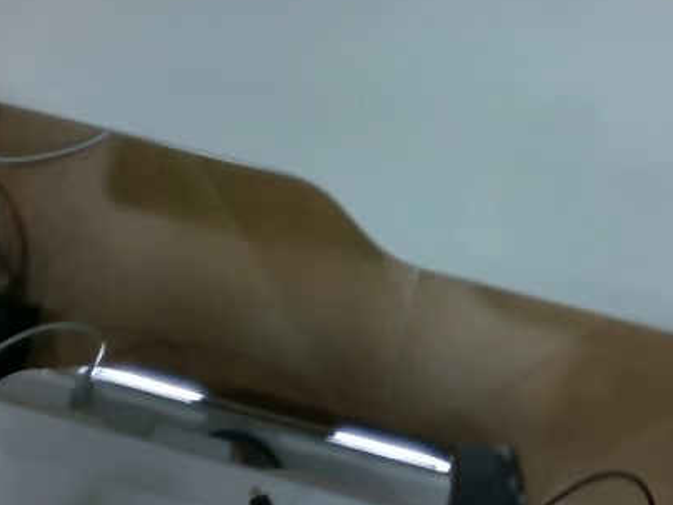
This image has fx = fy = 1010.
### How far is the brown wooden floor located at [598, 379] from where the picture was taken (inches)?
38.4 in from the camera.

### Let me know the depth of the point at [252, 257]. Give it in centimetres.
105.3 cm.

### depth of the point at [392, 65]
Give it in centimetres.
About 42.1 cm.

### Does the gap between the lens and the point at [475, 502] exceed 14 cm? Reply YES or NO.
NO

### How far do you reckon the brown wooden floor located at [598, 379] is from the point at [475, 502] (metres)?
It's about 0.906 m.

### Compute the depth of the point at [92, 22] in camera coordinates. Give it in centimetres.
It's about 44.6 cm away.

